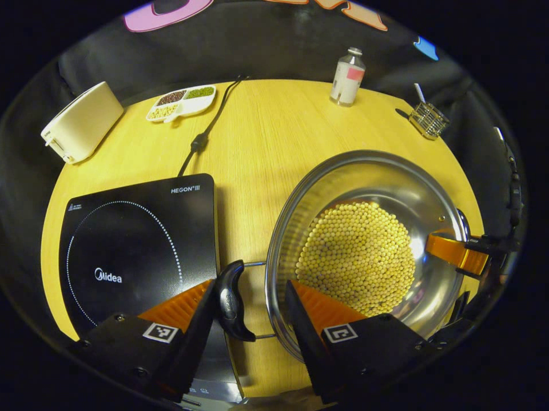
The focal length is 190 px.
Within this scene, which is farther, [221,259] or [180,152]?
[180,152]

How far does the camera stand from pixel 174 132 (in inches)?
11.36

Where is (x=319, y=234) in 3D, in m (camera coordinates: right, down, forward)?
(0.053, 0.038, 0.207)

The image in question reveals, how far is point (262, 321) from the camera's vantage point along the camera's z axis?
17.0 centimetres

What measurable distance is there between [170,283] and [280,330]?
0.352 ft

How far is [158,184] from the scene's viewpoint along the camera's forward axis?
17.7cm

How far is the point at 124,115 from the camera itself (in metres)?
0.325

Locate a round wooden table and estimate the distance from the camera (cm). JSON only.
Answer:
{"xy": [263, 148], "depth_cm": 28.4}

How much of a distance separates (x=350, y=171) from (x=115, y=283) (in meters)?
0.288

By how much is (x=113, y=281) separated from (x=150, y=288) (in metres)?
0.055

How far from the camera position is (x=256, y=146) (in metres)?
0.284

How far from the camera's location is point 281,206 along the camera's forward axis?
0.239m

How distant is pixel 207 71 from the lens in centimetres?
33.7

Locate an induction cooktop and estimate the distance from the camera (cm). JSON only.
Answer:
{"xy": [138, 251], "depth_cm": 14.2}

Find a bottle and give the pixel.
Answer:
(347, 77)

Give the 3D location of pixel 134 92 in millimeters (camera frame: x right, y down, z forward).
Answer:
(-401, -397, 319)

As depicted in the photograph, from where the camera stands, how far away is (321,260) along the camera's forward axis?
0.197 meters

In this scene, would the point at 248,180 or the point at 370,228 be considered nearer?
the point at 370,228

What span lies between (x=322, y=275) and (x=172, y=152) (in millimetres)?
307

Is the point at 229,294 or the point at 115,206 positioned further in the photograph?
the point at 115,206

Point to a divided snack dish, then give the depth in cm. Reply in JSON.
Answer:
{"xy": [181, 103], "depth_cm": 31.3}
